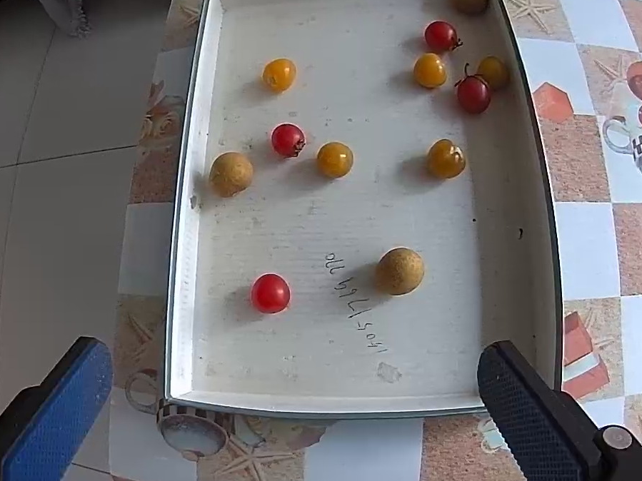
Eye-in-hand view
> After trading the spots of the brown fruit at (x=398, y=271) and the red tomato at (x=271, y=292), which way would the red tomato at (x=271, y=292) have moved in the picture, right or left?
Right
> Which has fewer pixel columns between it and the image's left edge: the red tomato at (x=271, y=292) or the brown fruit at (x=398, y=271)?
The red tomato
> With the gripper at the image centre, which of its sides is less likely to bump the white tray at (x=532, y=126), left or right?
Left
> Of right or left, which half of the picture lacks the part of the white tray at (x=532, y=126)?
Left
